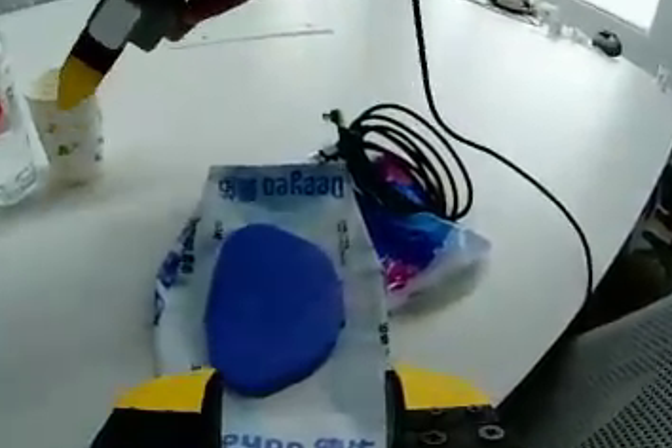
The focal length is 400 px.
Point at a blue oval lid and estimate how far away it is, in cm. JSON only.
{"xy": [276, 308], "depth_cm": 21.0}
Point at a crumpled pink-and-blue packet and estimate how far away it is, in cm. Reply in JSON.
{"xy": [429, 249], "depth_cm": 23.5}
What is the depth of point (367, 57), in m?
0.571
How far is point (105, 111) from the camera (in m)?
0.375
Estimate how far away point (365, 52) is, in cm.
59.3
